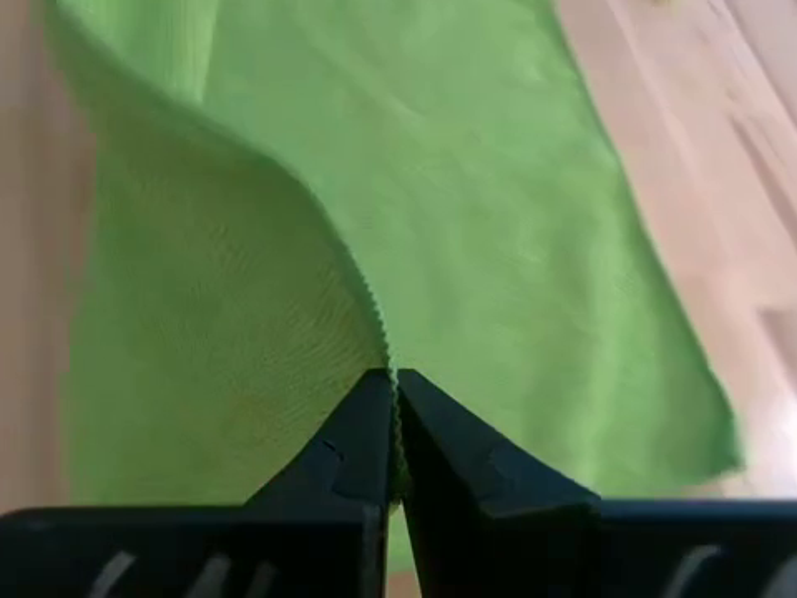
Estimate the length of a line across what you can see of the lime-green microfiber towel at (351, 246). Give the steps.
Physical span ≈ 25.3 cm
Edge pixels: (90, 252), (646, 241)
Span in the image = √((646 - 90)² + (252 - 241)²) = 556 px
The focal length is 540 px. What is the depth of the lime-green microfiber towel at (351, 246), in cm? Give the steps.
Distance from the camera = focal length · physical span / span in the image = 540 · 25.3 / 556 = 24.6 cm
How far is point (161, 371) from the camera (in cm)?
18.8
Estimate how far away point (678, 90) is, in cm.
31.0
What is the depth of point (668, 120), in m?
0.300
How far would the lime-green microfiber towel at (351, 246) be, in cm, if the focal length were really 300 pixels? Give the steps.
Distance from the camera = focal length · physical span / span in the image = 300 · 25.3 / 556 = 13.7 cm
